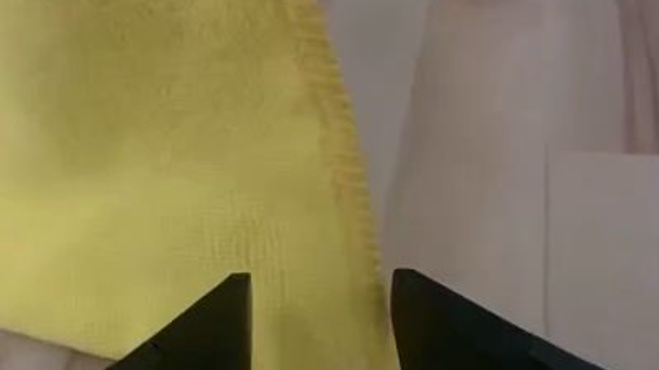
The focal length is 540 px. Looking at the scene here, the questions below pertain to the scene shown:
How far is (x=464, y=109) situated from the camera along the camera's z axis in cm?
18.2

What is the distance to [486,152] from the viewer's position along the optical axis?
16.8cm

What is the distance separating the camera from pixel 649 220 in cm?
14.6

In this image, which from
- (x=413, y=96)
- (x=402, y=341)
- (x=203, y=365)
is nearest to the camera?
(x=203, y=365)

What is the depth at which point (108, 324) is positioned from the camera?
138 millimetres

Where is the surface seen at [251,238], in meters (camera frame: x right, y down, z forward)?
(-0.020, 0.014, 0.135)

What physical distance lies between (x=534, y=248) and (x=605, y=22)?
10.3 centimetres

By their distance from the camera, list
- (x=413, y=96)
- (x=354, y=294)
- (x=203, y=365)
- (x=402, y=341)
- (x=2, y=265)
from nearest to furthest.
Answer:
(x=203, y=365) → (x=402, y=341) → (x=354, y=294) → (x=2, y=265) → (x=413, y=96)

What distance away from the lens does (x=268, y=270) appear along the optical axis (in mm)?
133

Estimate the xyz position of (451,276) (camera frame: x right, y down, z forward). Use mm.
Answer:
(31, 24, 142)

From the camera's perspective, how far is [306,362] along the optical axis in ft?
0.417

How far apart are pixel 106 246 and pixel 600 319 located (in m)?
0.127

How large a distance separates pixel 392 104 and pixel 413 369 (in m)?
0.112

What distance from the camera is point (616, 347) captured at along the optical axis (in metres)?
0.126

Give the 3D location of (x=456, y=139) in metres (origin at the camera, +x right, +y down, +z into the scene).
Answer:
(0.039, -0.014, 0.174)

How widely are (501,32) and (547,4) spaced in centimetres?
2.4

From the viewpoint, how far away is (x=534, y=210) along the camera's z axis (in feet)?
0.501

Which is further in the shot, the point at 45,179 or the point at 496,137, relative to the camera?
the point at 496,137

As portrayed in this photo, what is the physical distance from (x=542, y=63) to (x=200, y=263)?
0.438ft

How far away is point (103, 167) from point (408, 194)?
0.089 meters

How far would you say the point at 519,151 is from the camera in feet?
0.548

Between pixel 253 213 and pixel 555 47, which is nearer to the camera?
pixel 253 213

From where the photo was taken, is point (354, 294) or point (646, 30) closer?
point (354, 294)
